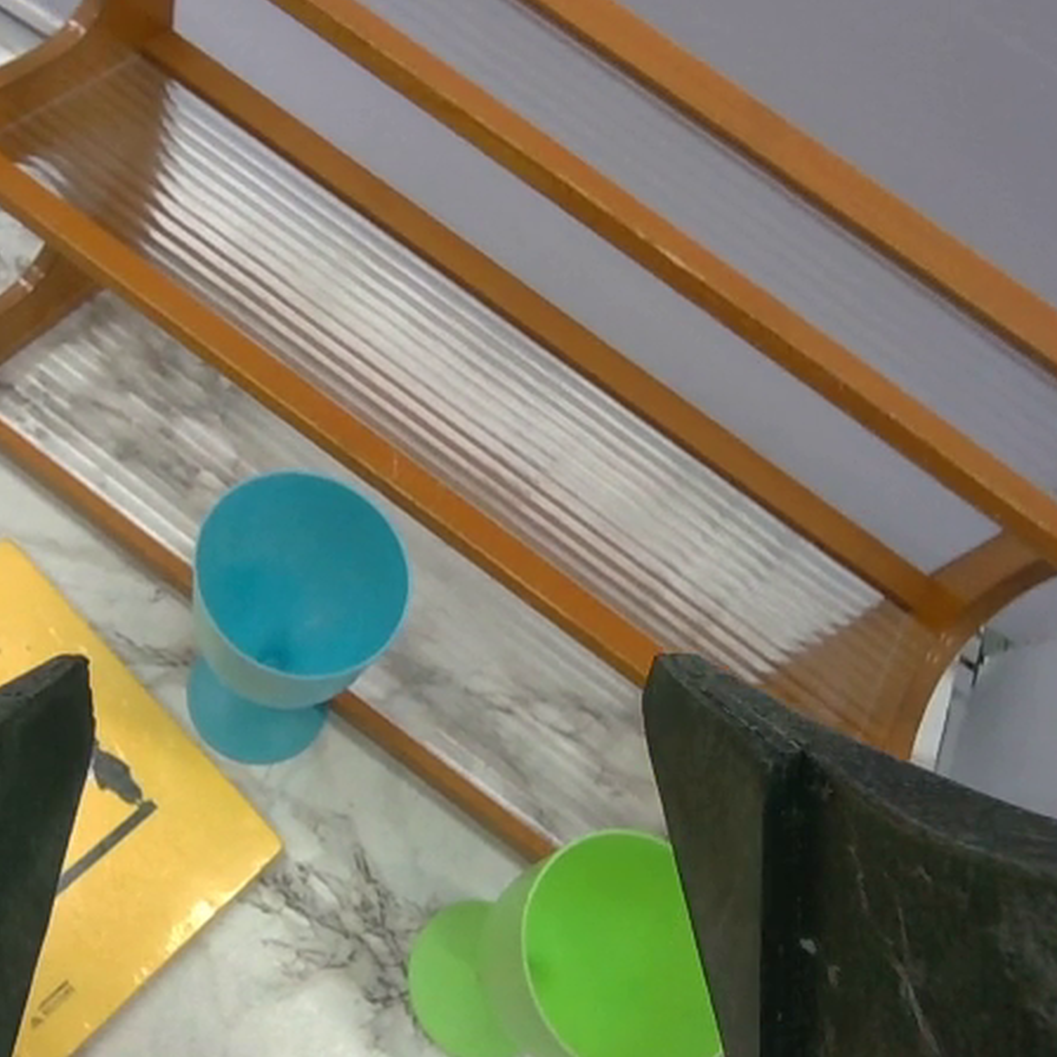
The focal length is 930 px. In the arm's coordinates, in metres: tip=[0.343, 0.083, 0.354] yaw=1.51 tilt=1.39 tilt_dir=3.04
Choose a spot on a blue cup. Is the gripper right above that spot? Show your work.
Blue cup: at (300, 562)
Going straight down, the gripper lands at: (203, 933)
Offset right in the picture ≈ 0.020 m
Offset up in the picture ≈ 0.136 m
Picture right, in the arm's axes = (cos(yaw), sin(yaw)) = (cos(1.51), sin(1.51)) = (0.061, 0.998)
Picture up, in the arm's axes = (-sin(yaw), cos(yaw)) = (-0.998, 0.061)
Move = offset right × picture right + offset up × picture up = 0.020 × (0.061, 0.998) + 0.136 × (-0.998, 0.061) = (-0.135, 0.028) m
Target = tip + move = (0.343, 0.083) + (-0.135, 0.028) = (0.208, 0.111) m
Distance to move = √((-0.135)² + 0.028²) = 0.138 m
Lined up (within 0.02 m)? 0.138 ≥ 0.02, so no
